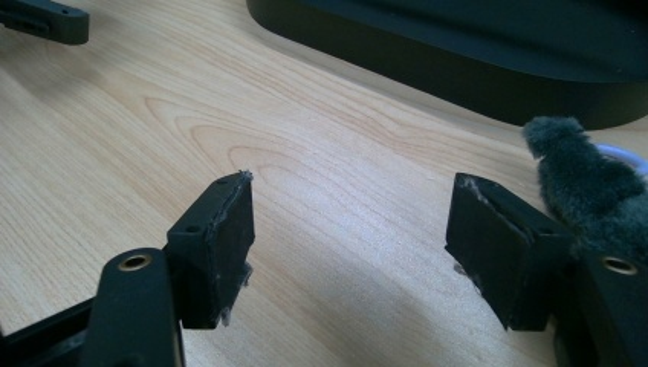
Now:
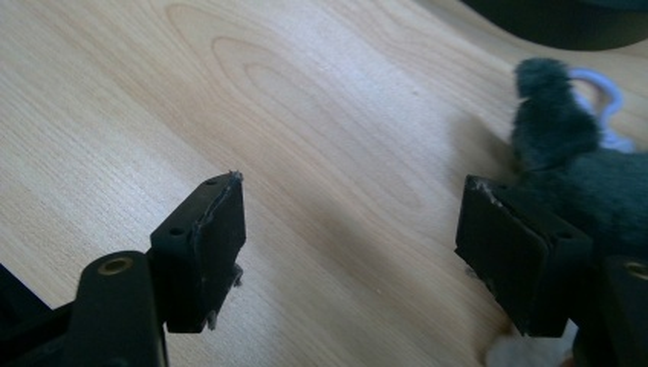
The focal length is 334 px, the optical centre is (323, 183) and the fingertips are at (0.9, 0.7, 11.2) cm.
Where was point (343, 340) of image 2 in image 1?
out of view
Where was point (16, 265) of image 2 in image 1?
out of view
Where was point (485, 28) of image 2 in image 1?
[484, 121]
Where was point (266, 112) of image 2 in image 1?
[277, 205]
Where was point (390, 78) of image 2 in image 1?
[402, 168]
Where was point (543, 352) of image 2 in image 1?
out of view
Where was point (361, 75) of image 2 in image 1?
[372, 167]
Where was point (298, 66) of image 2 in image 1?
[310, 164]
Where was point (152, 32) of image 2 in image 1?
[176, 148]
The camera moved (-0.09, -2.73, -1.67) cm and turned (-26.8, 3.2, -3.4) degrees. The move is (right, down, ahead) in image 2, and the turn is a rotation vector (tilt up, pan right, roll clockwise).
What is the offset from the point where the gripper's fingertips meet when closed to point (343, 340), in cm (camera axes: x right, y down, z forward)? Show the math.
Same point in image 1: out of view, so can't triangulate
Estimated depth ≈ 14.1 cm
Right of the camera = (x - centre x) × depth / focal length = (343 - 323) × 14.1 / 334 = 0.8 cm
Down from the camera = (y - centre y) × depth / focal length = (340 - 183) × 14.1 / 334 = 6.6 cm
Offset = (right, down, depth) - fingertips = (0.8, 6.6, 14.1) - (0.9, 0.7, 11.2) = (-0.1, 5.9, 2.9) cm
Between the fingers? no
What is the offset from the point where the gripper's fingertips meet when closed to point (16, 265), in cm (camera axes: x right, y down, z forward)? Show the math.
Same point in image 1: out of view, so can't triangulate
Estimated depth ≈ 14.5 cm
Right of the camera ≈ -13.5 cm
Down from the camera ≈ 3.6 cm
Offset = (right, down, depth) - fingertips = (-13.5, 3.6, 14.5) - (0.9, 0.7, 11.2) = (-14.4, 2.9, 3.3) cm
Between the fingers? no
